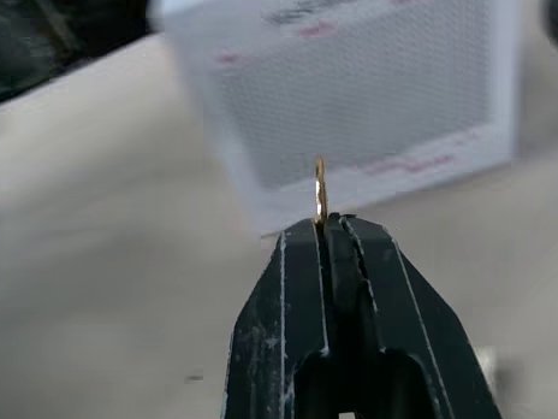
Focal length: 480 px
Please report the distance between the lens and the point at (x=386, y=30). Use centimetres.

About 21.4 centimetres.

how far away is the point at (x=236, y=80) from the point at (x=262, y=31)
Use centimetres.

About 2.5 centimetres.

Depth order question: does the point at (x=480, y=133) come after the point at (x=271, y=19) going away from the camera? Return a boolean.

True

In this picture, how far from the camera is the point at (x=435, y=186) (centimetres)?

About 29.0 centimetres.

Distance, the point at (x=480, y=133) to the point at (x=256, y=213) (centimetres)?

About 12.9 centimetres.

